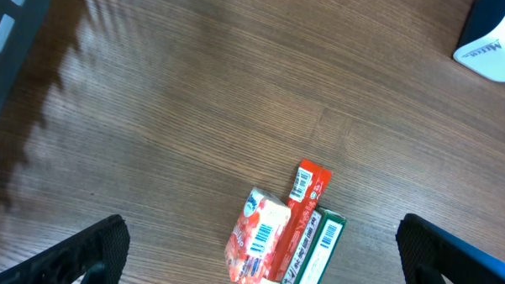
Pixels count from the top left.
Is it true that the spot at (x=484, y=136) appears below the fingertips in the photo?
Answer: No.
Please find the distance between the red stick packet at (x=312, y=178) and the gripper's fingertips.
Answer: About 0.193 metres.
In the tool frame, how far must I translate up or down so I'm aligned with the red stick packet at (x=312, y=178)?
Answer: Down: 0.093 metres.
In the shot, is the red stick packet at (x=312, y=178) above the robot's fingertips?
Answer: Yes.
